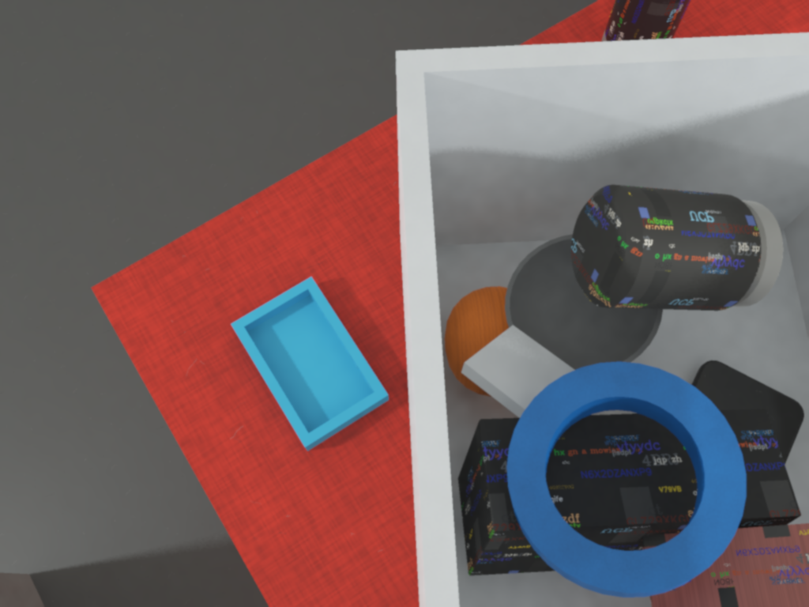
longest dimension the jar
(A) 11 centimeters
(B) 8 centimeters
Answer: (A) 11 centimeters
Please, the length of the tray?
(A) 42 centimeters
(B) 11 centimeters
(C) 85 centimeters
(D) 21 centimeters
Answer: (B) 11 centimeters
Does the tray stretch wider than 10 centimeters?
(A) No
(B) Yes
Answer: (A) No
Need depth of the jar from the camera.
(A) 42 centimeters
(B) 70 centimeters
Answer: (A) 42 centimeters
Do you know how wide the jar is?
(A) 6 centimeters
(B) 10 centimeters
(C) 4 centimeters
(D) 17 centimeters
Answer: (A) 6 centimeters
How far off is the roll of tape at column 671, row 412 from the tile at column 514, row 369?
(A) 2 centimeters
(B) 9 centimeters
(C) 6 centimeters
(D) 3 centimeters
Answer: (B) 9 centimeters
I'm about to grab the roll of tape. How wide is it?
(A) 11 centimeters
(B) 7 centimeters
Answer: (A) 11 centimeters
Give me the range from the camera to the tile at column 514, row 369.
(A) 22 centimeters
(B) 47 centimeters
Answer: (B) 47 centimeters
